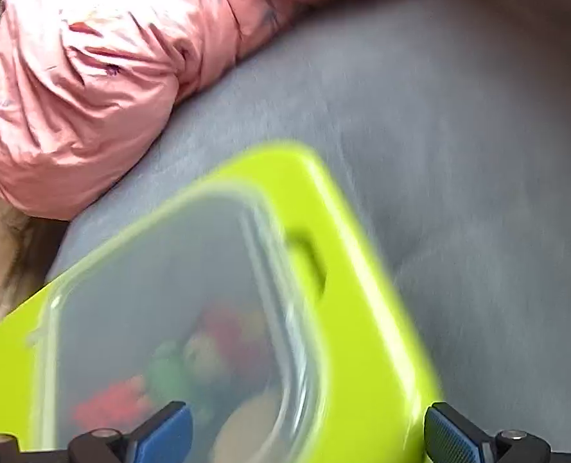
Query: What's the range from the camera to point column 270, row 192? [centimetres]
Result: about 23.4 centimetres
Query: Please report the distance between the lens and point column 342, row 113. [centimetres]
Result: about 54.5 centimetres
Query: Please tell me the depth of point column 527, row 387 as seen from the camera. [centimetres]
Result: about 25.4 centimetres
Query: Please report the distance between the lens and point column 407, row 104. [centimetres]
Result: about 49.1 centimetres
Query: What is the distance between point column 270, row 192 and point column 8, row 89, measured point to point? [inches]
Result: about 26.5 inches
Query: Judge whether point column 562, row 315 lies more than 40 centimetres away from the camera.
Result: no
